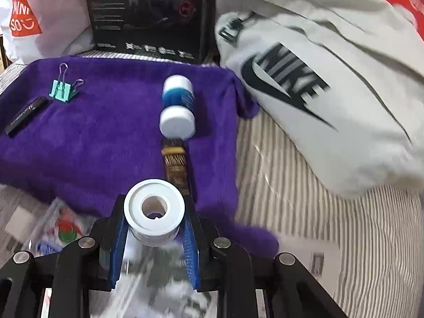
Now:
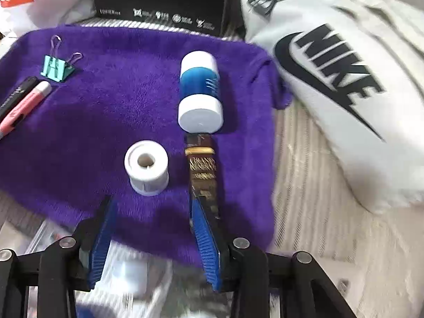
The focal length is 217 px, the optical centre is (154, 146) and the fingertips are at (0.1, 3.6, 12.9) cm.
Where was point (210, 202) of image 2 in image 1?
[182, 187]
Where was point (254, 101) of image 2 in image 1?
[222, 111]
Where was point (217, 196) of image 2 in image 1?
[188, 183]
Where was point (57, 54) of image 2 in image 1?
[64, 78]
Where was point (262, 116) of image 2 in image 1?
[227, 120]
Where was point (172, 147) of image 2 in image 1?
[156, 149]
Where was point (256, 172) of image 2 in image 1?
[224, 165]
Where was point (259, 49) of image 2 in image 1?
[228, 71]
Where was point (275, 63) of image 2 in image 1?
[242, 81]
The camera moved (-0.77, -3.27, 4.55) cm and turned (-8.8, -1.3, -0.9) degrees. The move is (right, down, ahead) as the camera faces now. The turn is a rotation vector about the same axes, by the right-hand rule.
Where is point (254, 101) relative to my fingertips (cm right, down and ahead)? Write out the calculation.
In image 1: (222, 111)
Lens distortion: too large to triangulate
Estimated depth ≈ 17.6 cm
Right of the camera ≈ 8.9 cm
Down from the camera ≈ -4.0 cm
From the fingertips = (right, down, depth) - fingertips = (8.9, -4.0, 17.6) - (0.1, 3.6, 12.9) = (8.8, -7.6, 4.7) cm
Between the fingers? no
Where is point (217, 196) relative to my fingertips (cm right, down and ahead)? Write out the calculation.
In image 1: (188, 183)
Lens distortion: small
With the camera's turn undone = (188, 183) rotated by (8.8, 1.3, 0.9) degrees = (192, 150)
Parallax in y = 150 - 196 = -46 px
Pixels from centre = 150 - 146 = 4 px
Depth = (focal length · move down - pixels from centre · move ahead) / parallax = (217 · (-3.27) - 4 · 4.55) / (-46) = (-709.59 - 18.2) / (-46) = -727.79 / (-46) = 15.8 cm
Right of the camera ≈ 4.8 cm
Down from the camera ≈ 3.8 cm
From the fingertips = (right, down, depth) - fingertips = (4.8, 3.8, 15.8) - (0.1, 3.6, 12.9) = (4.7, 0.2, 2.9) cm
Between the fingers? no
